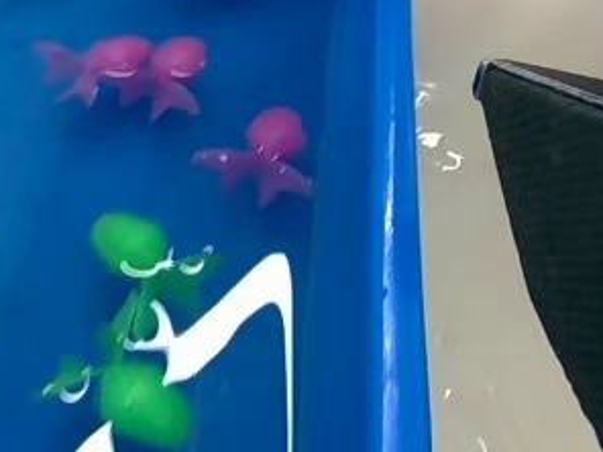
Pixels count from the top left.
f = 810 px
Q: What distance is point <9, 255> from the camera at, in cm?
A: 21.3
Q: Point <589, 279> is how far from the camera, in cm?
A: 8.2
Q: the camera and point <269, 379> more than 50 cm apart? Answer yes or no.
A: no
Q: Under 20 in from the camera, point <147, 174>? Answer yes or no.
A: yes
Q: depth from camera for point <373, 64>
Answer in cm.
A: 19.9
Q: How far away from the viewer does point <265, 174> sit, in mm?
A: 241
